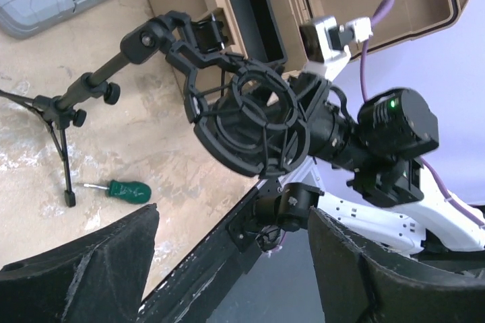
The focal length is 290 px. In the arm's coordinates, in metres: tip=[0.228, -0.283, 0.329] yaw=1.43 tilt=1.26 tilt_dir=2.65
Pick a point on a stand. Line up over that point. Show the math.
Stand: at (93, 80)
Going straight down, the gripper lands at: (55, 228)
Error right in the image ≈ -0.033 m (measured parallel to the ground, though from here the point appears right of the landing spot)
Error up in the image ≈ 0.121 m
Image right, in the arm's axes = (cos(yaw), sin(yaw)) = (cos(1.43), sin(1.43)) = (0.140, 0.990)
Image up, in the arm's axes = (-sin(yaw), cos(yaw)) = (-0.990, 0.140)
Move = error right * image right + error up * image up = -0.033 * (0.140, 0.990) + 0.121 * (-0.990, 0.140) = (-0.124, -0.016) m
Goal = tip + move = (0.228, -0.283) + (-0.124, -0.016) = (0.104, -0.299) m
Length of the move = sqrt((-0.124)^2 + (-0.016)^2) = 0.125 m
Lined up to begin with (within 0.02 m)? 0.125 >= 0.02, so no
